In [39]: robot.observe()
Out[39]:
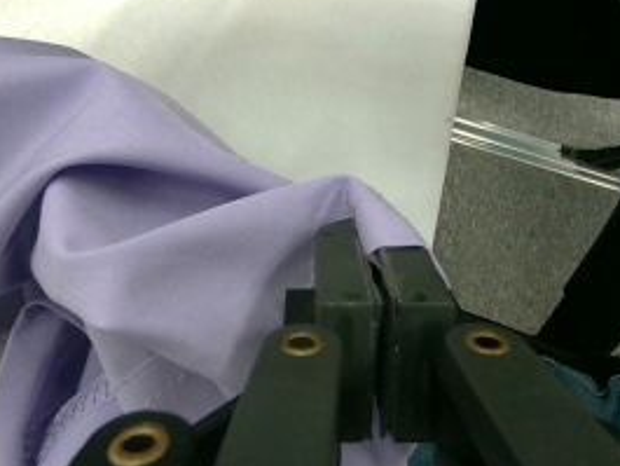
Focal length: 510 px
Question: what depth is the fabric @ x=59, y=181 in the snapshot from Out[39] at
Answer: The fabric @ x=59, y=181 in the snapshot from Out[39] sits about 129 millimeters away.

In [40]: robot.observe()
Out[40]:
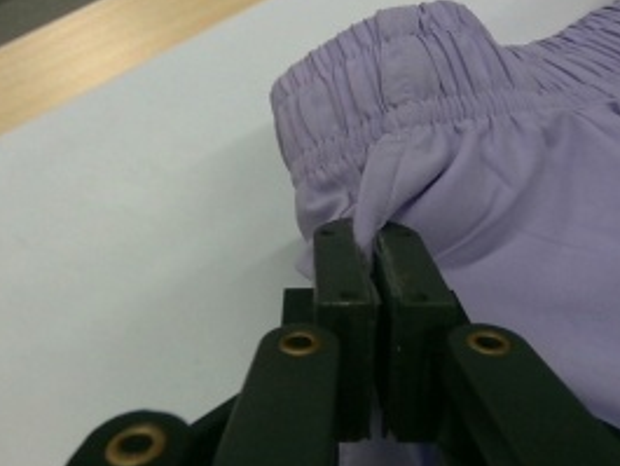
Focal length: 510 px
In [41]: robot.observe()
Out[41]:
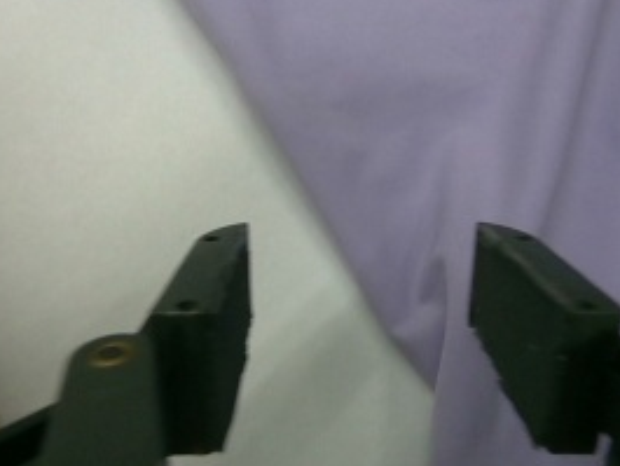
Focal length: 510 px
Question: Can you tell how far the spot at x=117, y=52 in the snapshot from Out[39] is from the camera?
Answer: It's about 205 millimeters away.

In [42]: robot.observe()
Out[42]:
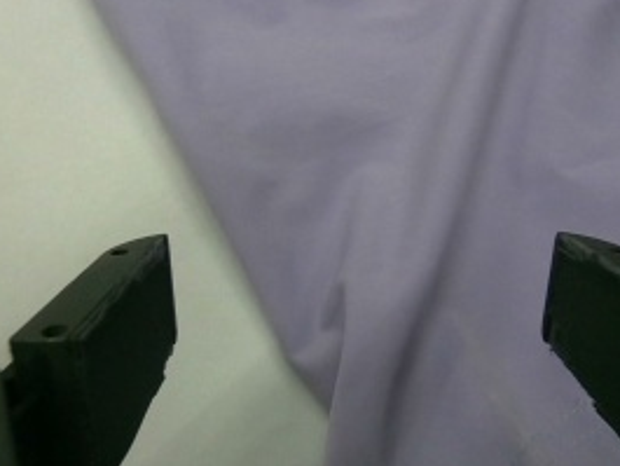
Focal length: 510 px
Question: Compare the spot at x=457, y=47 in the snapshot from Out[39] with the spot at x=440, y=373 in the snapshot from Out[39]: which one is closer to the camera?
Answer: The spot at x=440, y=373 in the snapshot from Out[39], by the look of it.

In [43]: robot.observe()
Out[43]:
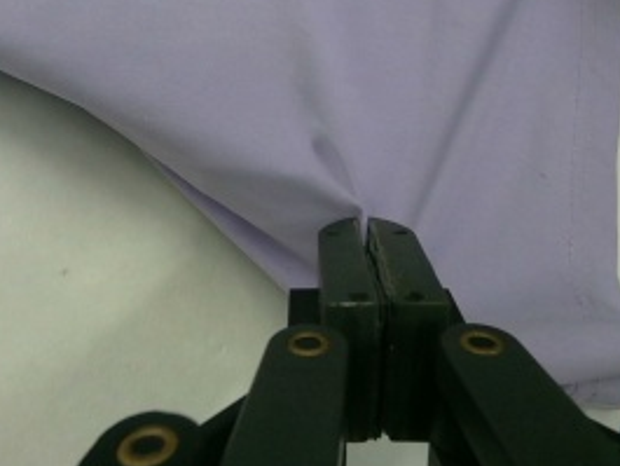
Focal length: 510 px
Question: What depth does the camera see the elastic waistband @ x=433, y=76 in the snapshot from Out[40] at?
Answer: About 143 millimeters.

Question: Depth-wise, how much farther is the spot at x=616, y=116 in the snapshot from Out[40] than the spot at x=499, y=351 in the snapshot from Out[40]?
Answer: Around 93 millimeters, I think.

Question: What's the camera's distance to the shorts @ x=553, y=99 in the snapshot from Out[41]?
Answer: Depth: 162 millimeters.

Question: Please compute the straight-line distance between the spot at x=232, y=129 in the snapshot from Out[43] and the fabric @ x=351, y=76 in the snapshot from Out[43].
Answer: Roughly 59 millimeters.

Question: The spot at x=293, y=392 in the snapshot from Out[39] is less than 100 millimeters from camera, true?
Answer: Yes.

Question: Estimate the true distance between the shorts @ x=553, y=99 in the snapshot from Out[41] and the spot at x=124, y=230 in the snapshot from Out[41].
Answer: Straight line: 143 millimeters.

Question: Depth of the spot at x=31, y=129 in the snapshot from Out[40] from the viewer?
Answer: Around 243 millimeters.

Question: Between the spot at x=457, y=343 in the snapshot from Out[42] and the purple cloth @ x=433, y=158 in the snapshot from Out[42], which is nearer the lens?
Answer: The spot at x=457, y=343 in the snapshot from Out[42] sits closer.

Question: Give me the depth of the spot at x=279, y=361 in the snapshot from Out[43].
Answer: That's 67 millimeters.

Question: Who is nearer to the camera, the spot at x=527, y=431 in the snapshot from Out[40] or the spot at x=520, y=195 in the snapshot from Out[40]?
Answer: The spot at x=527, y=431 in the snapshot from Out[40], it seems.

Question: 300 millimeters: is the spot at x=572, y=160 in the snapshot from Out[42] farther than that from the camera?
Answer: No.

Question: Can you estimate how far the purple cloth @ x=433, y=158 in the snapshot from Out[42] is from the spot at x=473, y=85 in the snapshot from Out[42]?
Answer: 38 millimeters or so.

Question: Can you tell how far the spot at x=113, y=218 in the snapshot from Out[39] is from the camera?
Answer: 136 millimeters or so.

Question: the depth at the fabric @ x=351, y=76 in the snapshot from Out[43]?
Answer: Maybe 151 millimeters.

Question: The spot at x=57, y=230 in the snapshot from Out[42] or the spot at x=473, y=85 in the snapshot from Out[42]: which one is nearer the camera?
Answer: Pretty sure it's the spot at x=57, y=230 in the snapshot from Out[42].

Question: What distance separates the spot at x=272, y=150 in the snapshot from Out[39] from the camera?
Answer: Estimated at 187 millimeters.

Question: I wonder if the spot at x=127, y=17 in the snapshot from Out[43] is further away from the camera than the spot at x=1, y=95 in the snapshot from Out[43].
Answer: No.

